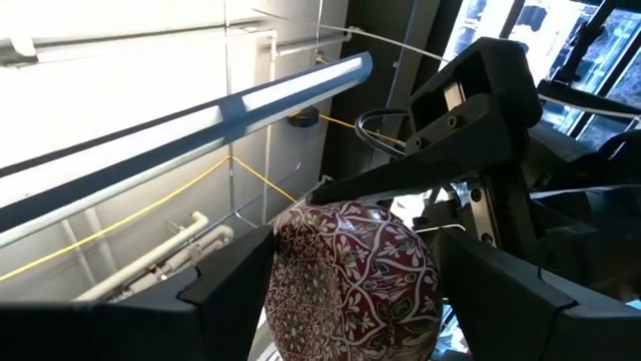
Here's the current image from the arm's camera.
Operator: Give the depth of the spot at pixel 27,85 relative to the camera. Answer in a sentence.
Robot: I'd say 4.7 feet.
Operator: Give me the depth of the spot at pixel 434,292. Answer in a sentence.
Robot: The camera is 0.3 feet from the spot at pixel 434,292.
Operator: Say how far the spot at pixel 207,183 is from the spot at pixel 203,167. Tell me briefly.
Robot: About 0.5 feet.
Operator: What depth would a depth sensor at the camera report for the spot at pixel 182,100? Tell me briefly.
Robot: Depth: 6.9 feet.
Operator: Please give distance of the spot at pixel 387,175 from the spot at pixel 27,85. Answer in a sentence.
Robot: That's roughly 6.3 feet.
